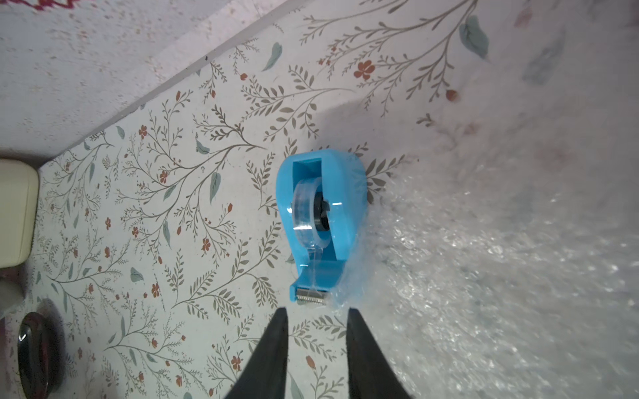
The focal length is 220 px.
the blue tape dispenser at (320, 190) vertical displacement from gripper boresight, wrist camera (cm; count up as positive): 2.7
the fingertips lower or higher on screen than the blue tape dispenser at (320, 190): lower
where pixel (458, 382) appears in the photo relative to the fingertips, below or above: below
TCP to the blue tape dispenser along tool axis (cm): 6.7
